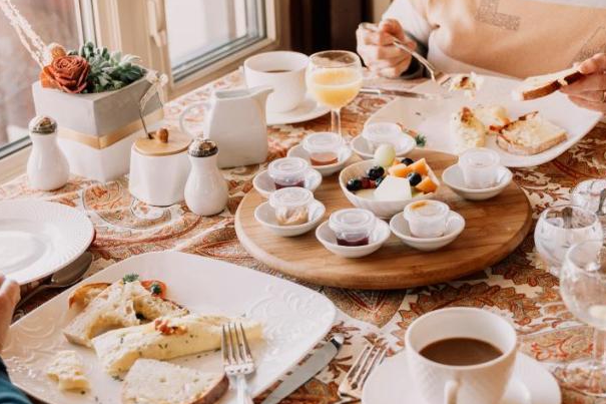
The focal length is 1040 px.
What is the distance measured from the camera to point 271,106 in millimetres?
2007

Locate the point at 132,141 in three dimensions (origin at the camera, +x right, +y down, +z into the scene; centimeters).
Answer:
(-29, -10, 181)

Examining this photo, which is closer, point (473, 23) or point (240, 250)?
point (240, 250)

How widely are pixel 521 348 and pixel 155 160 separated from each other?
2.27 feet

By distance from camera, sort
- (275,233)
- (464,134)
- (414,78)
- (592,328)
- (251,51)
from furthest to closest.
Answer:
(251,51)
(414,78)
(464,134)
(275,233)
(592,328)

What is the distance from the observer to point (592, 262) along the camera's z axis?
1.22m

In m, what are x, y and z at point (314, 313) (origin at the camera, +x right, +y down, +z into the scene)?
(0.01, 0.14, 1.35)

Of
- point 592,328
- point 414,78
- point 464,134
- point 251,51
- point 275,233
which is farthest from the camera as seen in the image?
point 251,51

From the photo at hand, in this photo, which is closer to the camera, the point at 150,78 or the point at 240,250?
the point at 240,250

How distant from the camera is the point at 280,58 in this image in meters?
2.06

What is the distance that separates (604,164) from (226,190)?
25.1 inches

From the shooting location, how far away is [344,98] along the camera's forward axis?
1.87 m

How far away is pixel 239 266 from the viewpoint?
1487mm

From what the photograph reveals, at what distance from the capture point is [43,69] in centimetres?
181

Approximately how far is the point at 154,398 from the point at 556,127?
927mm

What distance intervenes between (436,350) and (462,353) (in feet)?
0.10

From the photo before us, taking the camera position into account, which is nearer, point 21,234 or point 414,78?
point 21,234

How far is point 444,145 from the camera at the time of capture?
72.4 inches

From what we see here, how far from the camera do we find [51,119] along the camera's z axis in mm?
1762

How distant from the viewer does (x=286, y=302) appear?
138 cm

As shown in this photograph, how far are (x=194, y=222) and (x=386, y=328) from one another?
0.44 metres

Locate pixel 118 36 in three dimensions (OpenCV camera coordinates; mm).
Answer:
(-416, -374, 2361)

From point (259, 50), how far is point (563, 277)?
6.08 ft
